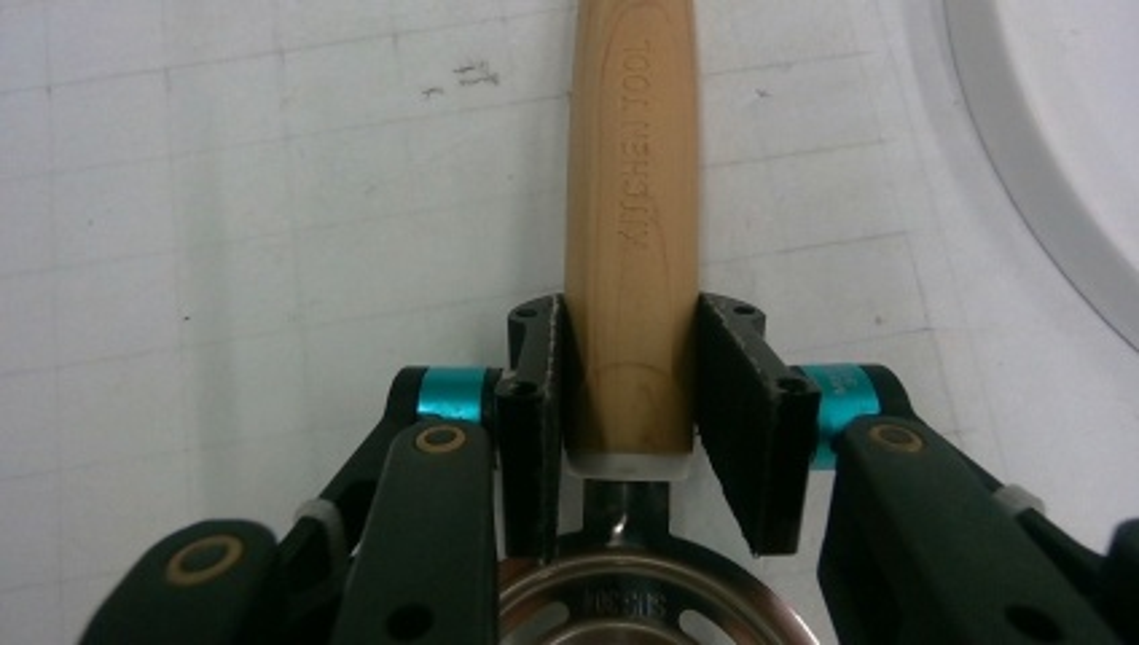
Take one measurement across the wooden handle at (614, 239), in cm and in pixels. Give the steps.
True size ≈ 2.0 cm
Endpoints: (568, 239), (697, 239)
Apparent size = 697 − 568 = 129 px
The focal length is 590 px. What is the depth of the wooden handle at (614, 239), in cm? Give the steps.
Depth = focal length × true size / apparent size = 590 × 2.0 / 129 = 9.1 cm
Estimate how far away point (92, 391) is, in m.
0.111
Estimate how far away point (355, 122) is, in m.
0.118
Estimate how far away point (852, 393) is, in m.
0.074
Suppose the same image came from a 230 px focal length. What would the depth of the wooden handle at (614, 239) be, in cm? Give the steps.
Depth = focal length × true size / apparent size = 230 × 2.0 / 129 = 3.6 cm
